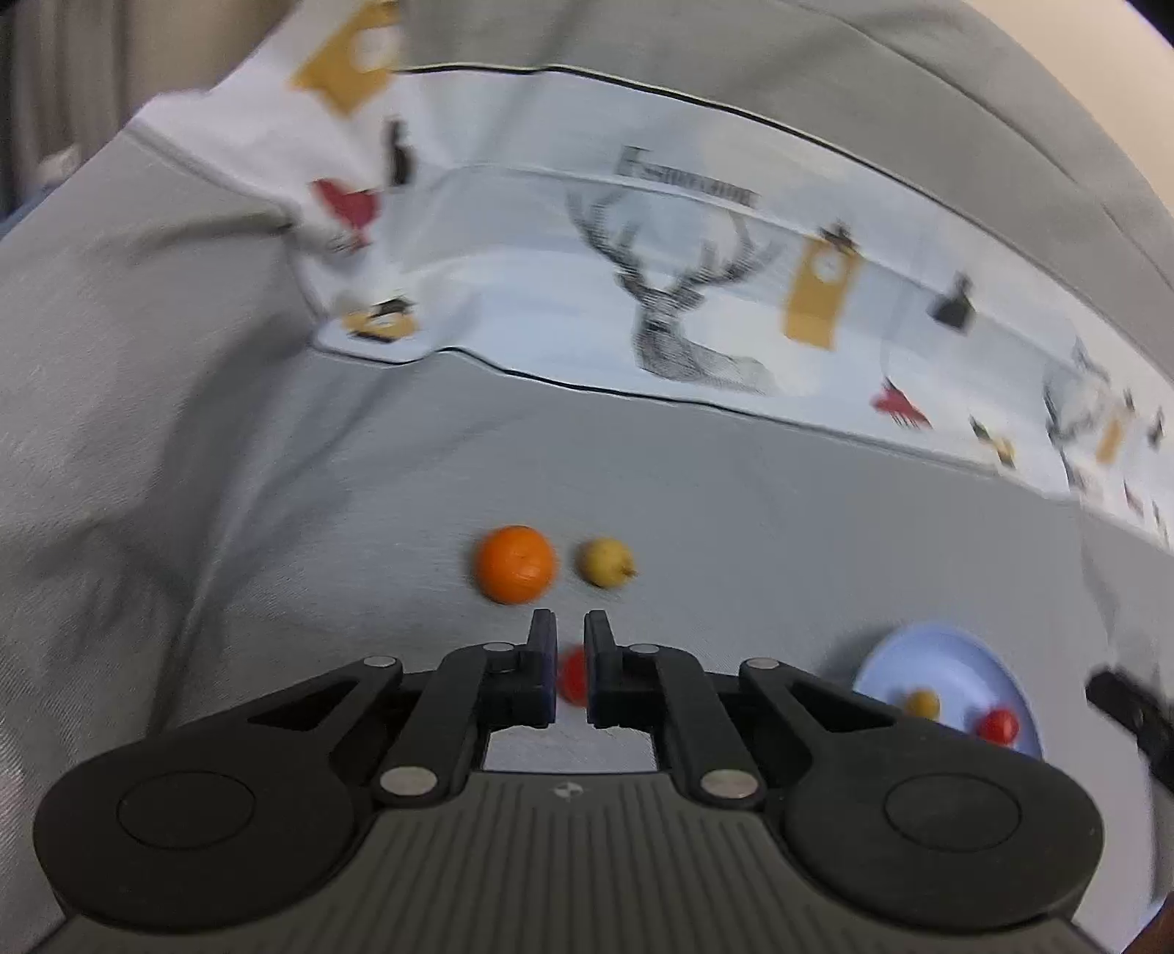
Teleop here, how wide is the small yellow lemon @ [605, 561] so I can set the jaws? In centimetres, please.

2.9

From the camera, how far is the grey cloth @ [230, 511]? In centimetres, please.

26.6

Checking: how far is the light blue plate @ [939, 657] from my camera right now? In centimetres, please.

29.2

Let me know the depth of the small yellow lemon @ [605, 561]. In centimetres, please.

28.1

